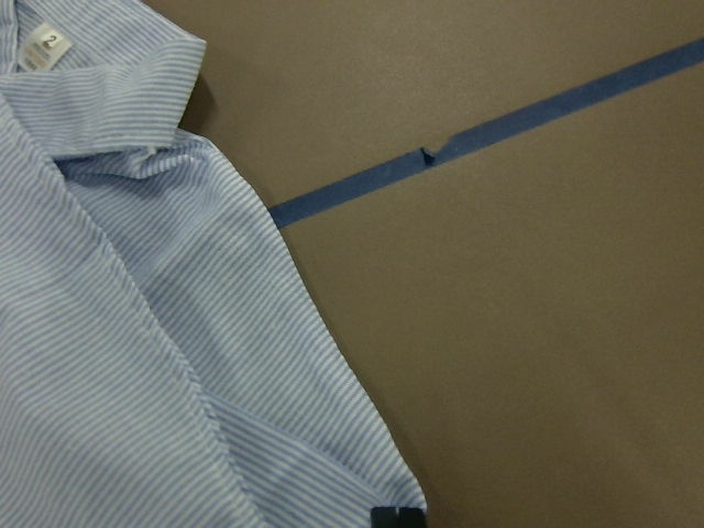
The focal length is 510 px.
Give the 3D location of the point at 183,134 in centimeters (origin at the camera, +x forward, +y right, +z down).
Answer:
(20.8, -7.0, -5.2)

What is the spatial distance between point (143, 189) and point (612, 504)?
7.84 inches

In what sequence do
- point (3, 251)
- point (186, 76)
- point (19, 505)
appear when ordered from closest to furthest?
point (19, 505), point (3, 251), point (186, 76)

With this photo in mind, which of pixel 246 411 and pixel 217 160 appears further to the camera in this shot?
pixel 217 160

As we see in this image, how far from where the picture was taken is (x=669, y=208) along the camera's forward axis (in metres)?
0.181

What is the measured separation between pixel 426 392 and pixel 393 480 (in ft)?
0.099

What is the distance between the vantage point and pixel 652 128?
19.2 centimetres

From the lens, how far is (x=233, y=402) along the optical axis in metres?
0.174

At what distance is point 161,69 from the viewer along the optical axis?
0.657 feet

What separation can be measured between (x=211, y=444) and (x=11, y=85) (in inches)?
7.16

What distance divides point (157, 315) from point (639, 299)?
168mm

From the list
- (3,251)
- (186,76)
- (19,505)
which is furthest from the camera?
(186,76)

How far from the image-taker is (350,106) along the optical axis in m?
0.212

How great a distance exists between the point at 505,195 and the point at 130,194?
0.147 metres

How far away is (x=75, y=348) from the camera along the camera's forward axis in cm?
16.6

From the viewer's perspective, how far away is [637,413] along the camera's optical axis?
16.2cm

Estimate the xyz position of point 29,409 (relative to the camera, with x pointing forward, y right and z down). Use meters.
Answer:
(0.159, -0.102, 0.046)

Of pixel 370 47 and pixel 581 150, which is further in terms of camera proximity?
pixel 370 47

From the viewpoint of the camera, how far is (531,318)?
17.6 centimetres

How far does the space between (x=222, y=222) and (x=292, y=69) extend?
7.9cm

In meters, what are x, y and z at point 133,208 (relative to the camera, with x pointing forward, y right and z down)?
(0.201, -0.087, -0.021)

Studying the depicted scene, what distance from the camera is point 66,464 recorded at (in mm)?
154

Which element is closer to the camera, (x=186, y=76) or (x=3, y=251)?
(x=3, y=251)
